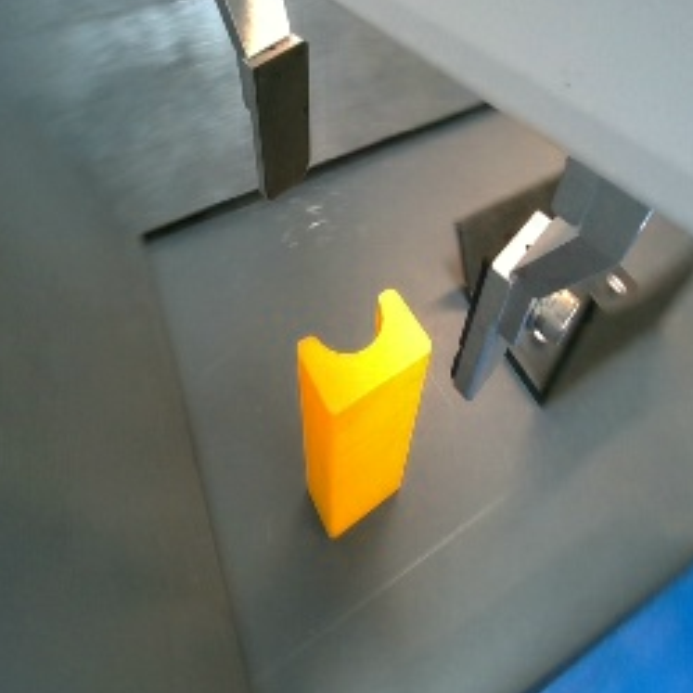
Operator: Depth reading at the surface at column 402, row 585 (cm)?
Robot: Roughly 22.9 centimeters
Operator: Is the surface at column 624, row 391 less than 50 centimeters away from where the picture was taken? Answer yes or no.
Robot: Yes
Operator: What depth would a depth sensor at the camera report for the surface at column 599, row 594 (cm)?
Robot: Roughly 23.0 centimeters
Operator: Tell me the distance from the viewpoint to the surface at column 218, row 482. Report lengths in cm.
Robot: Roughly 25.2 centimeters
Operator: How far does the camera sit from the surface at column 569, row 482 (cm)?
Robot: Roughly 25.9 centimeters
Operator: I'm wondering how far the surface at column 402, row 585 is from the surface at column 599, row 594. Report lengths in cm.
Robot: Roughly 10.5 centimeters
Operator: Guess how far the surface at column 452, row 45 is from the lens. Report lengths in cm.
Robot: Roughly 7.6 centimeters
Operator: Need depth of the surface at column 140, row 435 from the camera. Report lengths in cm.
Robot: Roughly 22.7 centimeters
